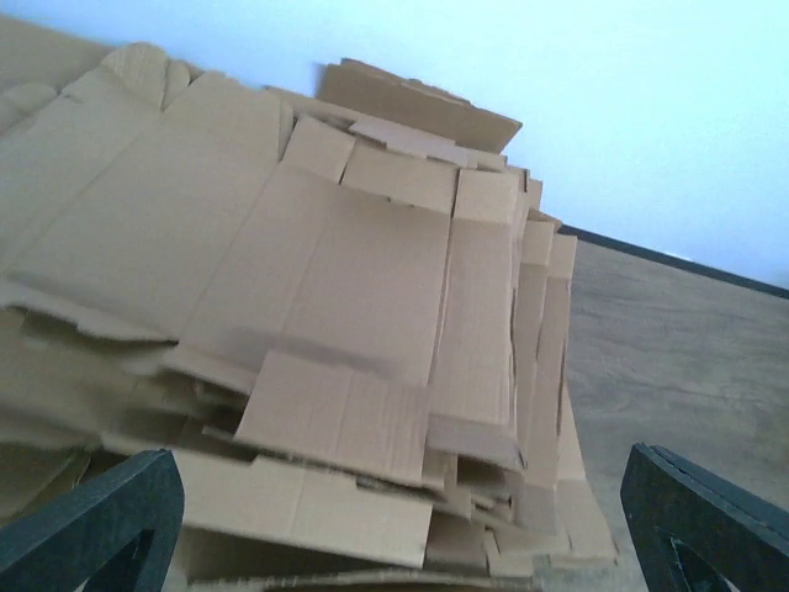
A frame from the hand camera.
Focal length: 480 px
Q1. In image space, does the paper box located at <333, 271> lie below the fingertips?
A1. No

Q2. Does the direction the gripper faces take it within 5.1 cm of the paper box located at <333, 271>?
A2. No

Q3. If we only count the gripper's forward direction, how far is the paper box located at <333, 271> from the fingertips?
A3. 0.230 m

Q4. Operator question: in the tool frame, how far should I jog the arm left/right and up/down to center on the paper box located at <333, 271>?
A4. Left by 0.045 m, down by 0.047 m

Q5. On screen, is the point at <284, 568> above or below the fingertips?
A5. Below

